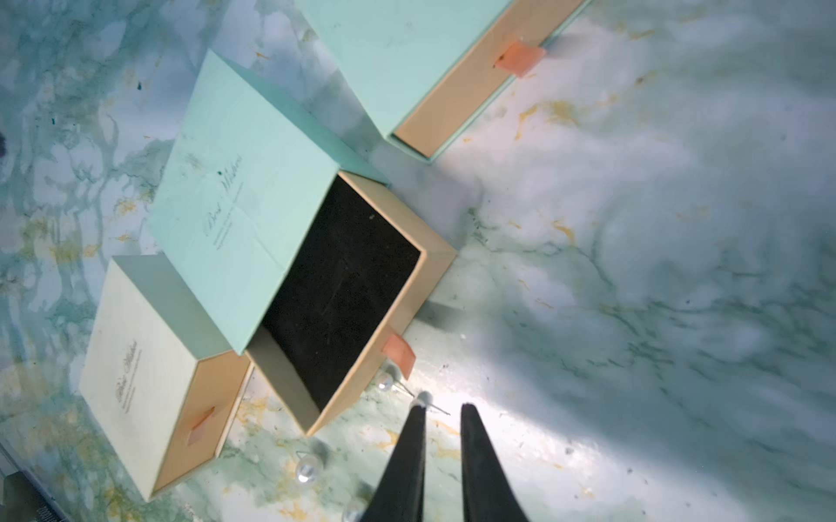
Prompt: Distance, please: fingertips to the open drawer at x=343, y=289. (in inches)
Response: 2.3 in.

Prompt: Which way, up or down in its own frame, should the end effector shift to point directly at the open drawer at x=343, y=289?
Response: Up.

